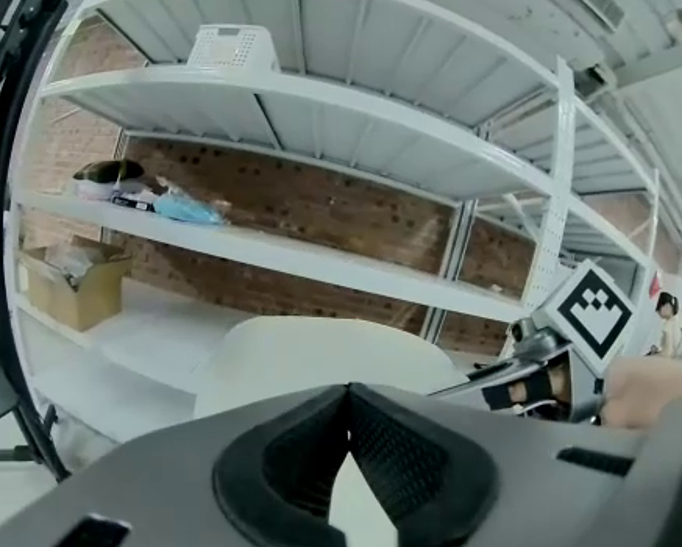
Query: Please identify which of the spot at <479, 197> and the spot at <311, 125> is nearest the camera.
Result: The spot at <311, 125>
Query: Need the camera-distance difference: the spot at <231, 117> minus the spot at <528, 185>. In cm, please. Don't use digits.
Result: Fifteen centimetres
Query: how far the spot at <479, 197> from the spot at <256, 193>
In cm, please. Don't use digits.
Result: One hundred eight centimetres
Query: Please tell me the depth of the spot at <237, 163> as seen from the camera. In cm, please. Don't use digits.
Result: One hundred ten centimetres
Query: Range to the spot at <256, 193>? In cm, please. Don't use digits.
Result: One hundred fourteen centimetres
